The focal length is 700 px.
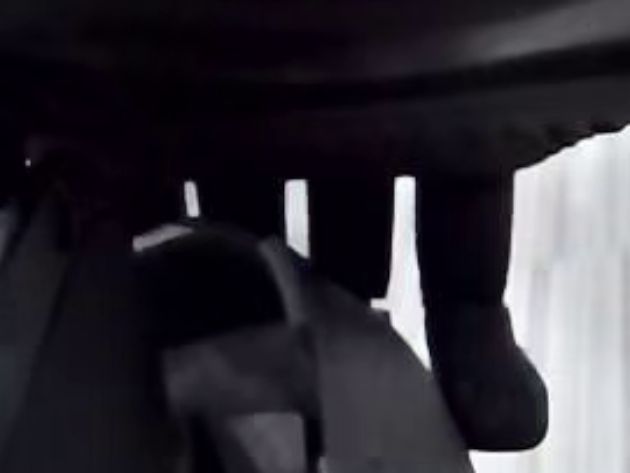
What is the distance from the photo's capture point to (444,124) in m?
0.068

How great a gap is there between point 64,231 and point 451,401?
7.4cm

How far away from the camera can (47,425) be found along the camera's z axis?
5.7 centimetres

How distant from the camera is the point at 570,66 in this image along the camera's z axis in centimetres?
6.5

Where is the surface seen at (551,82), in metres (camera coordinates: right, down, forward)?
(0.020, -0.013, 0.066)

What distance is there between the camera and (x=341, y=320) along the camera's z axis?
89mm

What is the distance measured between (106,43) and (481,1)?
2.9 centimetres

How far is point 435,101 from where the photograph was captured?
6.5cm

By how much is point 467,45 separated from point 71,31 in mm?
31

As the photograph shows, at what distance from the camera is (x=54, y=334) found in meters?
0.058

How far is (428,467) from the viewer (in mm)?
81

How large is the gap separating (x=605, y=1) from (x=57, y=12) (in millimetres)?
42

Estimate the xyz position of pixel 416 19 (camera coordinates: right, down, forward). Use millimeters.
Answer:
(8, -16, 56)

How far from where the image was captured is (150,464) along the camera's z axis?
0.237ft

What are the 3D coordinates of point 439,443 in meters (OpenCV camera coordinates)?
(0.015, 0.025, 0.084)

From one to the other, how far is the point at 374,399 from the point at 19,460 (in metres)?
0.042

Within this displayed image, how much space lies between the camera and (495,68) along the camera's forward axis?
0.063 meters

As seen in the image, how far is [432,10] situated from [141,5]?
0.022 metres
